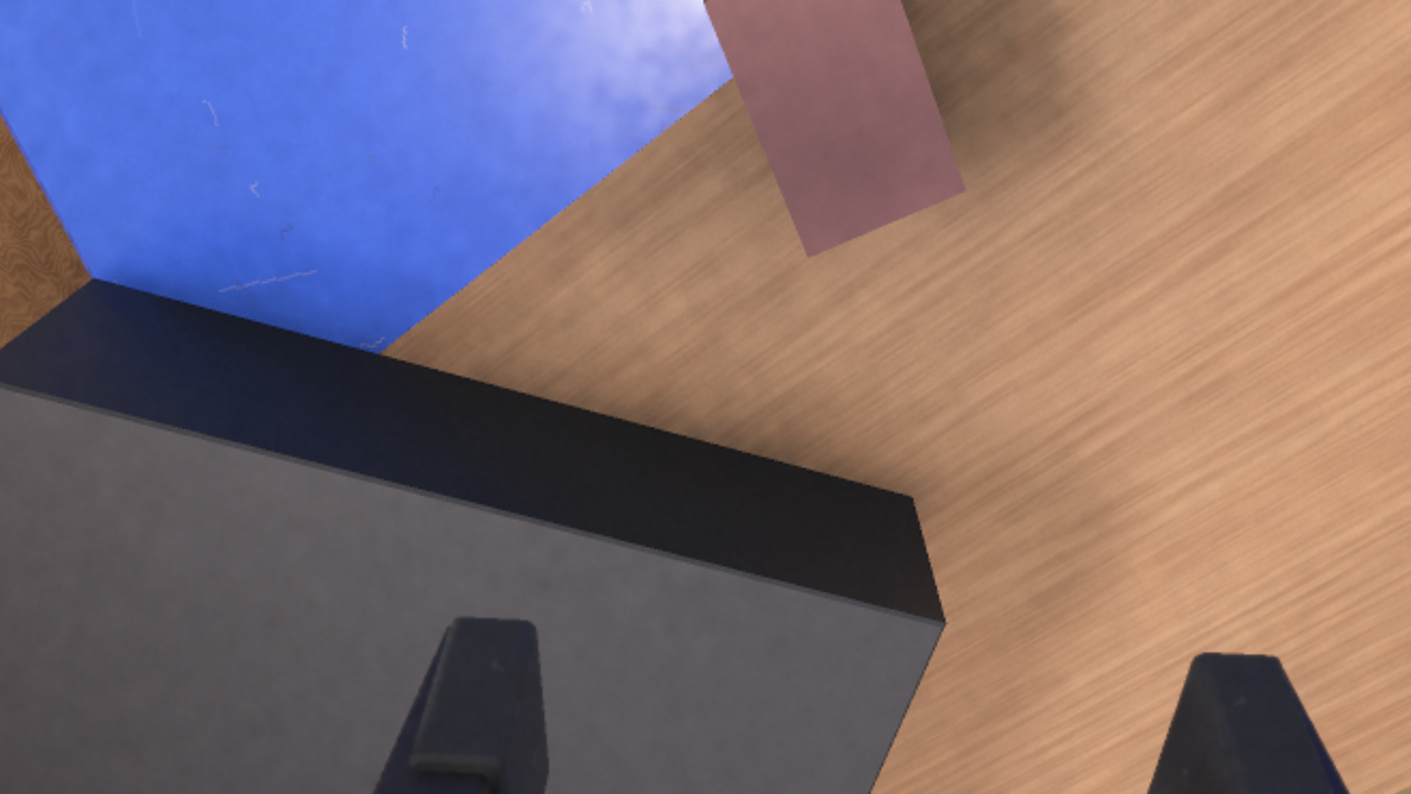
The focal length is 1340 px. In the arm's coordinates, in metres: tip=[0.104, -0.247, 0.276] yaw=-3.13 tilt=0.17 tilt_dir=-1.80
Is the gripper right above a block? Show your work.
Block: pixel (839, 112)
Spot straight below the gripper: (780, 189)
Error right in the picture ≈ 0.008 m
Error up in the picture ≈ 0.023 m
Picture right, in the arm's axes = (cos(yaw), sin(yaw)) = (cos(-3.13), sin(-3.13)) = (-1.000, -0.012)
Picture up, in the arm's axes = (-sin(yaw), cos(yaw)) = (0.012, -1.000)
Move = error right * picture right + error up * picture up = 0.008 * (-1.000, -0.012) + 0.023 * (0.012, -1.000) = (-0.008, -0.023) m
Target = tip + move = (0.104, -0.247) + (-0.008, -0.023) = (0.096, -0.270) m
Distance to move = sqrt((-0.008)^2 + (-0.023)^2) = 0.024 m
Lined up (within 0.02 m)? 0.024 >= 0.02, so no
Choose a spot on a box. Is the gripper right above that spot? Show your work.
Box: pixel (312, 582)
Spot straight below the gripper: (780, 189)
Error right in the picture ≈ -0.095 m
Error up in the picture ≈ -0.066 m
Picture right, in the arm's axes = (cos(yaw), sin(yaw)) = (cos(-3.13), sin(-3.13)) = (-1.000, -0.012)
Picture up, in the arm's axes = (-sin(yaw), cos(yaw)) = (0.012, -1.000)
Move = error right * picture right + error up * picture up = -0.095 * (-1.000, -0.012) + (-0.066) * (0.012, -1.000) = (0.094, 0.067) m
Target = tip + move = (0.104, -0.247) + (0.094, 0.067) = (0.198, -0.180) m
Distance to move = sqrt(0.094^2 + 0.067^2) = 0.115 m
Lined up (within 0.02 m)? 0.115 >= 0.02, so no
